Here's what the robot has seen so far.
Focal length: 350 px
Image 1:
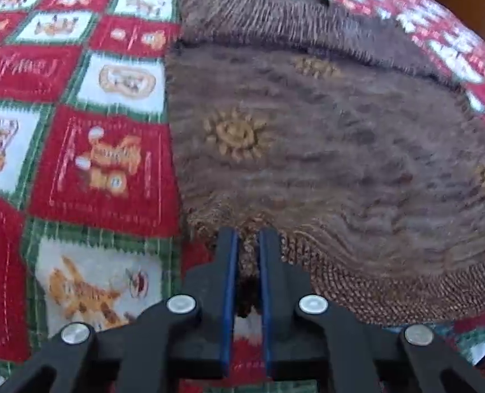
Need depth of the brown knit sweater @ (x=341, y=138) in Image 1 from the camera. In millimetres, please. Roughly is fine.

~263 mm

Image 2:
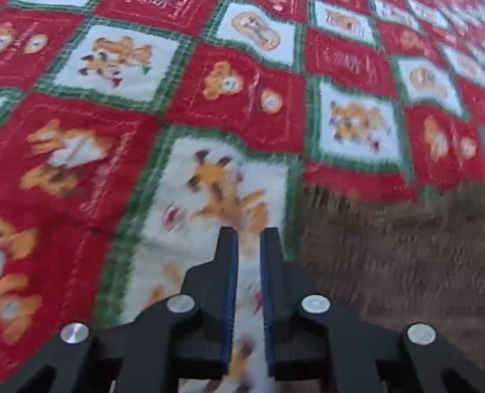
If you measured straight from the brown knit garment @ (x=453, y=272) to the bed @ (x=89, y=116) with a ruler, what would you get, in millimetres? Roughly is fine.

~228 mm

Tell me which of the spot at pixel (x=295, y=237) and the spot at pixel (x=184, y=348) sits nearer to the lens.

The spot at pixel (x=184, y=348)

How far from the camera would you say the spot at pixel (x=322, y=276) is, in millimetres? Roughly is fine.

~153 mm

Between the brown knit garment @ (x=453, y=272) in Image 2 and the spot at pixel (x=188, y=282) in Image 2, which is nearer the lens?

The spot at pixel (x=188, y=282) in Image 2

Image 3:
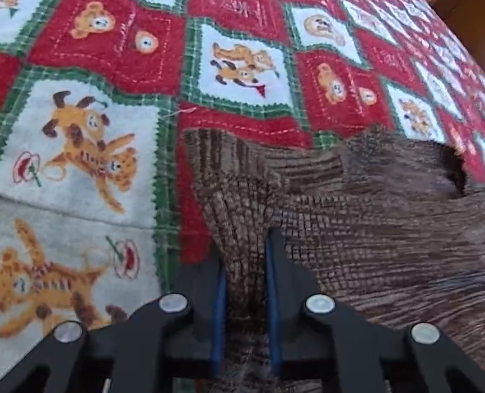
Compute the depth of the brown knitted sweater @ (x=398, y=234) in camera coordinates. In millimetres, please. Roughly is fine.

~175 mm

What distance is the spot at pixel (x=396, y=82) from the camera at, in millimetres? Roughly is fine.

~307 mm

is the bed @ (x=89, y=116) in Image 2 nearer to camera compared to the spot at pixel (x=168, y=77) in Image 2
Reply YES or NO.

YES

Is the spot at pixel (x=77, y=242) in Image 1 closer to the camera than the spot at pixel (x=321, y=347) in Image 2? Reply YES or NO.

NO

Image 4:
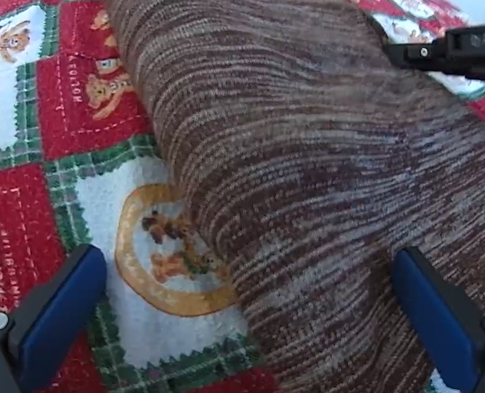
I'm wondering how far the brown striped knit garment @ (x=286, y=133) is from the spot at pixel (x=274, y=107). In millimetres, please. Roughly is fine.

~13 mm

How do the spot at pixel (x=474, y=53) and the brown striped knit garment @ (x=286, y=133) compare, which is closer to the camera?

The brown striped knit garment @ (x=286, y=133)

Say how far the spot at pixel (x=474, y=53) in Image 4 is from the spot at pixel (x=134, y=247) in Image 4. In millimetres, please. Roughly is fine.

~182 mm

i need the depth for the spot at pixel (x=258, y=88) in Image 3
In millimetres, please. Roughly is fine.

~211 mm

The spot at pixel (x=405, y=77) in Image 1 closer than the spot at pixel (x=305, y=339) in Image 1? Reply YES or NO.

NO

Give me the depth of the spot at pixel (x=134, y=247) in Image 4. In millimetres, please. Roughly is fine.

~112 mm

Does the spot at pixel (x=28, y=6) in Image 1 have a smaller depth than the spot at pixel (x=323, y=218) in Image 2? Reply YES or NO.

NO

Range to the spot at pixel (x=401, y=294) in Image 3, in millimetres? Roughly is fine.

~153 mm

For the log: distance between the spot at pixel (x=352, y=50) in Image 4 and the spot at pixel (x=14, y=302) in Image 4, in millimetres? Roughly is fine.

~204 mm

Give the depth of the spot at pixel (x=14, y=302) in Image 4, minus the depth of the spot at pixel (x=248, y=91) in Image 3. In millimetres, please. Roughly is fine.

-116 mm

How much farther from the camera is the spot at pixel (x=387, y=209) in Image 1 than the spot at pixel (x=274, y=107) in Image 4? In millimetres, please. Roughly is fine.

114 mm

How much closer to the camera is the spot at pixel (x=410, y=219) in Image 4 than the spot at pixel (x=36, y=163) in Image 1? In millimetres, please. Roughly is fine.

63 mm

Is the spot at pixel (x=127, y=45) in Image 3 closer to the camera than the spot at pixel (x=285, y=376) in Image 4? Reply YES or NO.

NO

